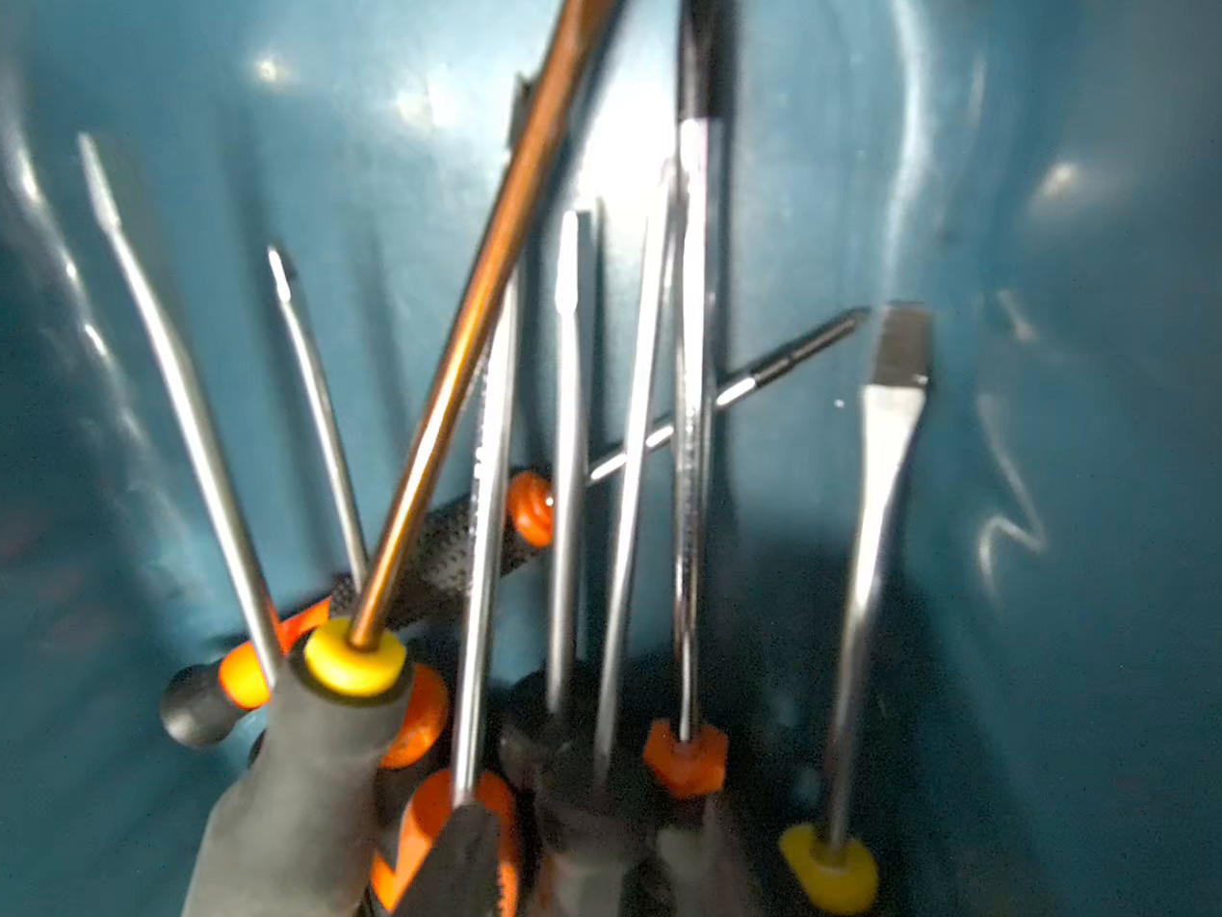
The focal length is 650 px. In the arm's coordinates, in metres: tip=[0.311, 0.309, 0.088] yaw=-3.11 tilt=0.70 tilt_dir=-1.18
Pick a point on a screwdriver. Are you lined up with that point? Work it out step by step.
Screwdriver: pixel (830, 859)
Where the gripper would land if it went straight down: (610, 838)
Gap right in the picture: about 0.033 m
Gap up in the picture: about -0.005 m
Picture right, in the arm's axes = (cos(yaw), sin(yaw)) = (cos(-3.11), sin(-3.11)) = (-1.000, -0.032)
Picture up, in the arm's axes = (-sin(yaw), cos(yaw)) = (0.032, -1.000)
Move = gap right * picture right + gap up * picture up = 0.033 * (-1.000, -0.032) + (-0.005) * (0.032, -1.000) = (-0.033, 0.004) m
Target = tip + move = (0.311, 0.309) + (-0.033, 0.004) = (0.278, 0.313) m
Length of the move = sqrt((-0.033)^2 + 0.004^2) = 0.033 m
Lined up (within 0.02 m)? 0.033 >= 0.02, so no
